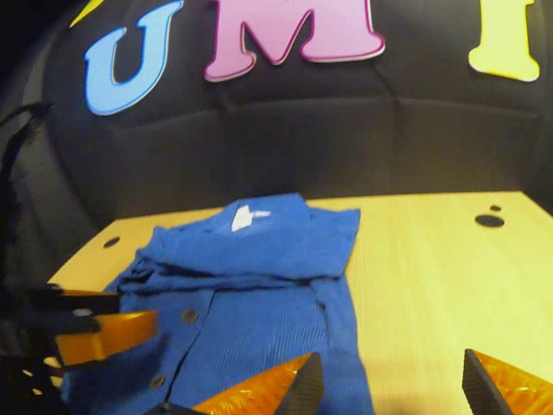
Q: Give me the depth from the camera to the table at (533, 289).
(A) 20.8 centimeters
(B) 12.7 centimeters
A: (A)
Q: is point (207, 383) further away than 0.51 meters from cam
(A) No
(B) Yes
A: (A)
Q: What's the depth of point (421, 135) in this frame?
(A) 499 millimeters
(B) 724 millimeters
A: (A)
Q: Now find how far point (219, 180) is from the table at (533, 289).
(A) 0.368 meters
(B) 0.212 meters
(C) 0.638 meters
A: (C)
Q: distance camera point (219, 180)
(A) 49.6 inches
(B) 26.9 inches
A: (B)
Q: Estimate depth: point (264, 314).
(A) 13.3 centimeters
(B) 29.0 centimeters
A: (B)
